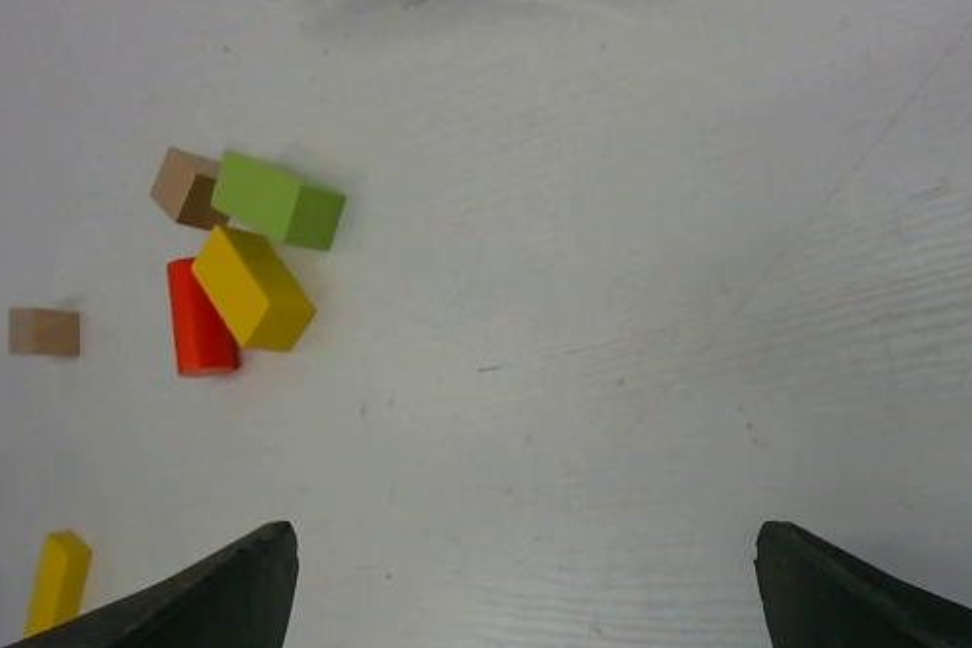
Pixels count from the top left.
Query: Which side border of the image, right or left, has more space between it and the short yellow block located at (264,307)?
Result: right
Query: If a push sent the plain block located at (36,330) sliding away from the red bar, which direction would it head from the camera's viewpoint, right or left?
Result: left
Query: To help someone find the red bar, should I tell them to look left of the plain block located at (36,330) in the image?
Result: no
Query: If the gripper was sweeping rightward in the camera view to line up with the green block located at (291,209) and stopped now, which describes its error, stopped short or overshot?
Result: overshot
